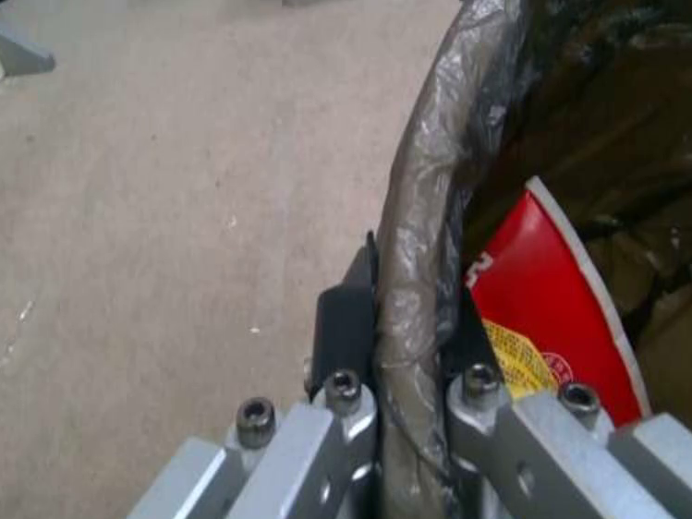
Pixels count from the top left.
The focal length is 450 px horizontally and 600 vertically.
### Tell me how far into the scene pixel column 43, row 338 sits, measured from the camera. Report lengths in cm.
65.4 cm

### For this image, is pixel column 78, row 90 less than 200 cm away from the camera?
yes

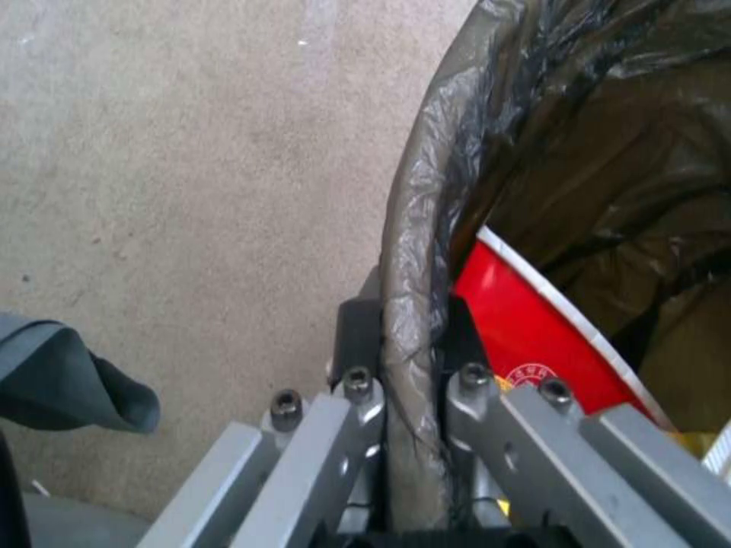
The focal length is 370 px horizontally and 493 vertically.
### Tell me how far into the scene pixel column 246, row 340 sits, measured from the camera. Report lengths in cm.
42.5 cm

### For this image, is pixel column 249, row 341 less than 30 cm away from the camera?
no

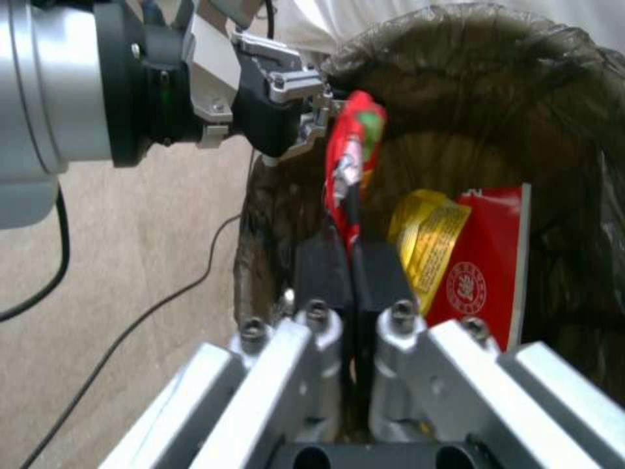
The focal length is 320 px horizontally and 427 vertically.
### Tell me how far into the scene pixel column 79, row 213 sits, measured from the camera. Report lengths in cm.
105.3 cm

### For this image, is pixel column 125, row 320 less than 30 cm away from the camera?
no

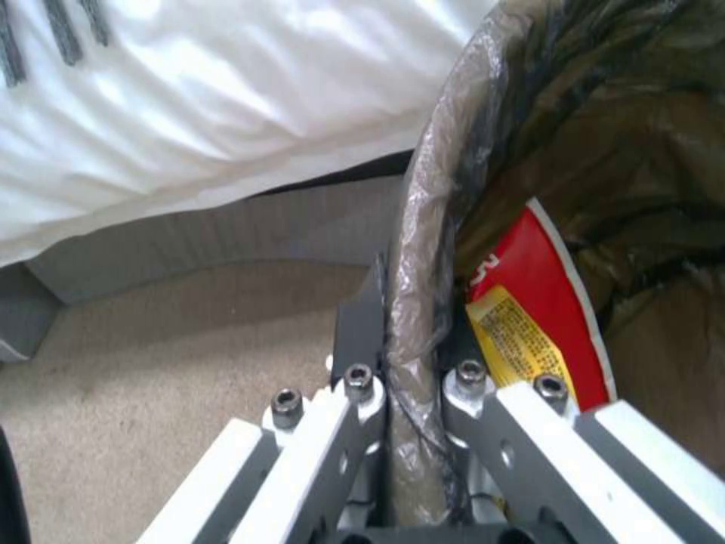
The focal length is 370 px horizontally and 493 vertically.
### Tell me how far into the scene pixel column 396, row 116 sits, measured from the camera. Report lengths in cm.
40.7 cm

### For this image, is pixel column 52, row 510 less than 90 cm away from the camera?
yes

